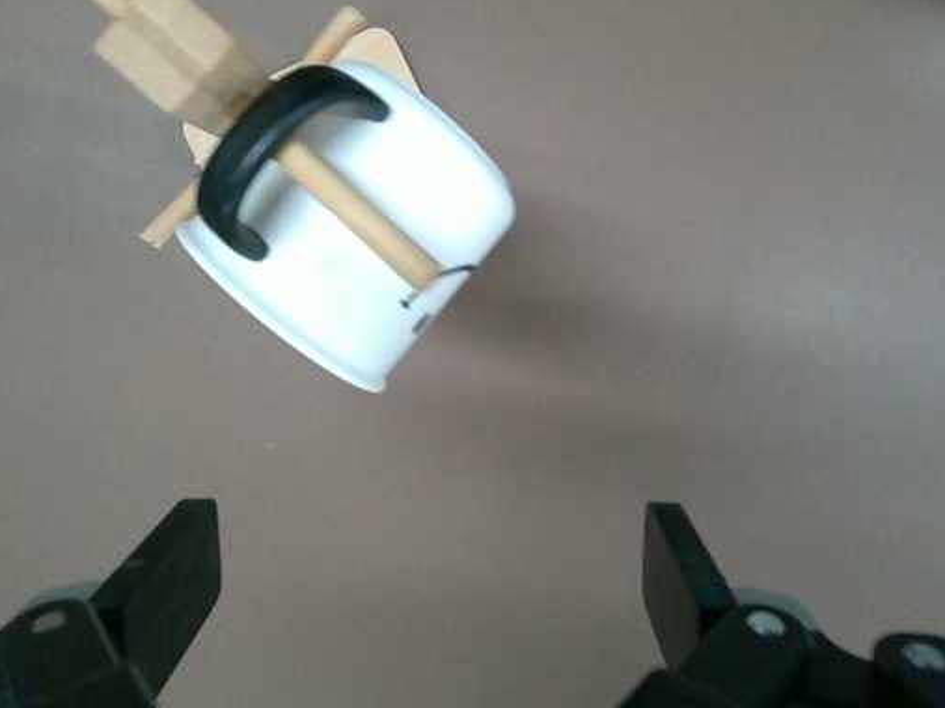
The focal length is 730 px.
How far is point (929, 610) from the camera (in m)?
0.554
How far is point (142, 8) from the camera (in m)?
0.175
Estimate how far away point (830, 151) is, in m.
0.538
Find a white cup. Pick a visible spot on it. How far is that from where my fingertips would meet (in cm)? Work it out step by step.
Where the fingertips would meet: at (432, 541), depth ~ 16.4 cm
White cup: at (308, 280), depth ~ 22.5 cm
Ahead = object depth - fingertip depth = 22.5 - 16.4 = 6.1 cm
Right of the fingertips ~ -4.2 cm
Down from the fingertips ~ -5.9 cm
Distance = sqrt(ahead**2 + right**2 + down**2) = sqrt(6.1**2 + (-4.2)**2 + (-5.9)**2) = 9.5 cm
